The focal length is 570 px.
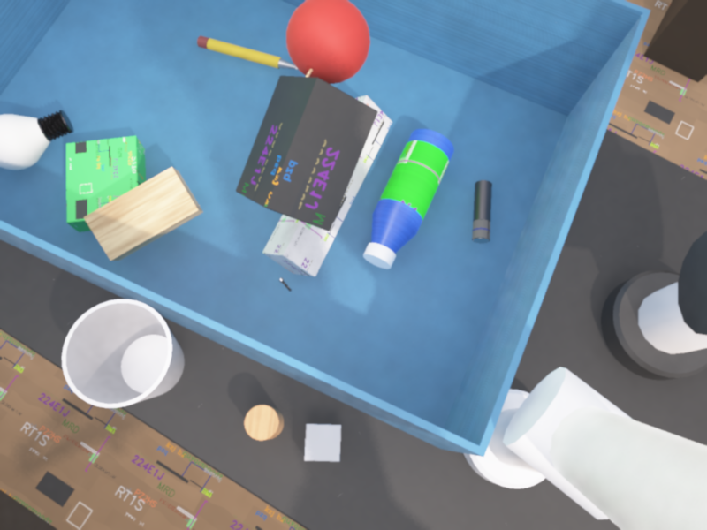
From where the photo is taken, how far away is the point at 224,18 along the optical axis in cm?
67.1

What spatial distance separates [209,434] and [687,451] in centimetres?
43.2

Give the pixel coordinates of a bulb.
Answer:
(29, 138)

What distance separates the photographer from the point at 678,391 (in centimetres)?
56.4

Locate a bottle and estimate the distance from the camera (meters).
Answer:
(407, 195), 0.560 meters

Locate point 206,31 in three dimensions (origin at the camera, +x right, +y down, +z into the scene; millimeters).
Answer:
(-173, -275, 666)

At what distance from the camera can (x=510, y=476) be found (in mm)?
505

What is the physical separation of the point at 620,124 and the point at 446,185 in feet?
3.15

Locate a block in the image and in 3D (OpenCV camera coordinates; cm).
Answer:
(323, 442), at (-2.8, 16.1, 51.2)

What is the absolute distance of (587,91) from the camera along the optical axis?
0.59 metres

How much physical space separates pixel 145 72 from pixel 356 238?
12.32 inches

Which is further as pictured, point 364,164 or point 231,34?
point 231,34

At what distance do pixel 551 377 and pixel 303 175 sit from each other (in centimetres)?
24.7

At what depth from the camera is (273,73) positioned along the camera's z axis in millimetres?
652

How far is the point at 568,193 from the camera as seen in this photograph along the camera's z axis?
18.08 inches

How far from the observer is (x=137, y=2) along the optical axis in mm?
675

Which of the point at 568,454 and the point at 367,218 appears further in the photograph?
the point at 367,218

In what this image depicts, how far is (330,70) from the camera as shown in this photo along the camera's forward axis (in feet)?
1.57

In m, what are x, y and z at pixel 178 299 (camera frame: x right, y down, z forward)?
(-0.177, 0.035, 0.575)

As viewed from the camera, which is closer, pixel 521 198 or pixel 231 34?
pixel 521 198

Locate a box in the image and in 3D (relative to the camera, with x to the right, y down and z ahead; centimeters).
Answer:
(101, 175), at (-25.8, -9.2, 57.9)
